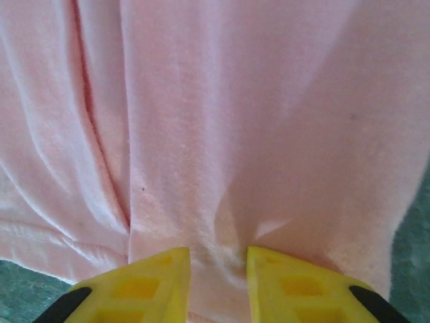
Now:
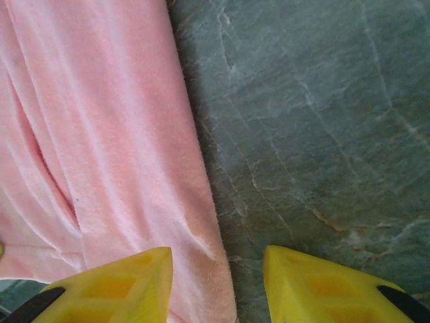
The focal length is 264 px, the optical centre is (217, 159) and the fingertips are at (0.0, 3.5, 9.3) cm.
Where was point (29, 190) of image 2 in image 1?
[35, 149]
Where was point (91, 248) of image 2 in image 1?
[143, 250]
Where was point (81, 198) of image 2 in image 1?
[152, 188]
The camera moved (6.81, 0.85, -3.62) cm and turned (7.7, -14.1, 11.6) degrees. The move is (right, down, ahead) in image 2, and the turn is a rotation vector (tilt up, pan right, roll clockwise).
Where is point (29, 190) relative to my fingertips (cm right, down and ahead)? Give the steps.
Same point in image 1: (35, 149)
Lens distortion: small
Without the rotation = (35, 149) rotated by (-7.7, 14.1, -11.6) degrees = (121, 210)
Parallax in x = 121 - 29 = 92 px
Pixels from centre = 121 - 217 = -96 px
Depth = (focal length · move right - pixels from centre · move ahead) / parallax = (264 · 6.81 - (-96) · (-3.62)) / 92 = (1797.84 - 347.52) / 92 = 1450.32 / 92 = 15.8 cm
Right of the camera ≈ -11.5 cm
Down from the camera ≈ 1.9 cm
From the fingertips = (right, down, depth) - fingertips = (-11.5, 1.9, 15.8) - (0.0, 3.5, 9.3) = (-11.5, -1.6, 6.5) cm
Between the fingers? no
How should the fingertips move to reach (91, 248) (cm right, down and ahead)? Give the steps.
Same point in image 1: (143, 250)
Lens distortion: small
Without the rotation = (143, 250) rotated by (-7.7, 14.1, -11.6) degrees = (231, 295)
Parallax in x = 231 - 91 = 140 px
Pixels from centre = 231 - 217 = 14 px
Depth = (focal length · move right - pixels from centre · move ahead) / parallax = (264 · 6.81 - 14 · (-3.62)) / 140 = (1797.84 - (-50.68)) / 140 = 1848.52 / 140 = 13.2 cm
Right of the camera = (x - centre x) · depth / focal length = (91 - 217) · 13.2 / 264 = -6.3 cm
Down from the camera = (y - centre y) · depth / focal length = (248 - 159) · 13.2 / 264 = 4.5 cm
From the fingertips = (right, down, depth) - fingertips = (-6.3, 4.5, 13.2) - (0.0, 3.5, 9.3) = (-6.3, 1.0, 3.9) cm
Between the fingers? no
